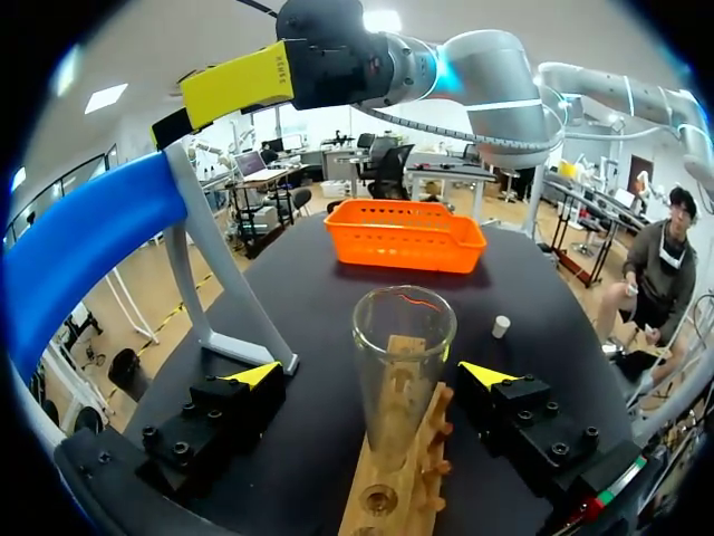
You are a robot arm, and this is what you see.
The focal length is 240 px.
Compute the depth of pixel (x=548, y=171) in camera coordinates. 3.53 metres
Roughly how much farther back than pixel (x=317, y=342) is pixel (x=568, y=275)? 1.38 metres
Estimate how far from the lens pixel (x=489, y=184) is. 3.76 metres
